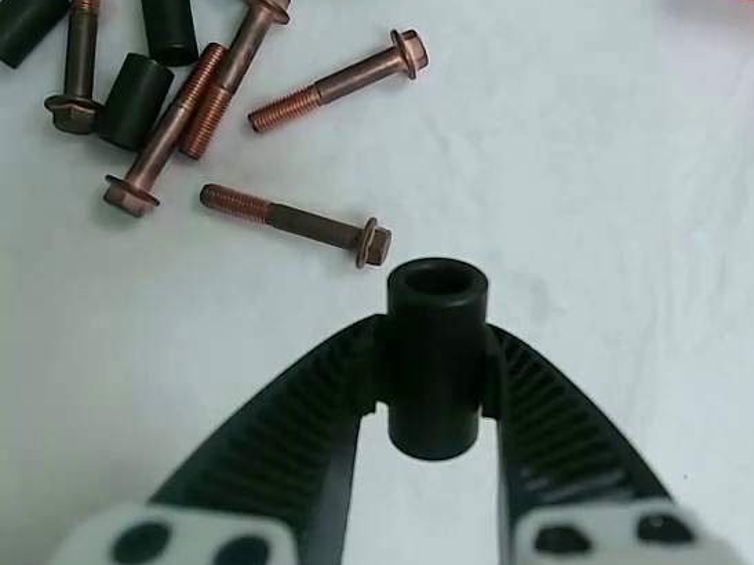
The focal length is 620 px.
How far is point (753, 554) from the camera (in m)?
0.25
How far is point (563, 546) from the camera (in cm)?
7.5
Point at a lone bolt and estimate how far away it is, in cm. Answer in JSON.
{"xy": [292, 225], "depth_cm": 23.7}
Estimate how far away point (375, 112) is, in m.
0.25
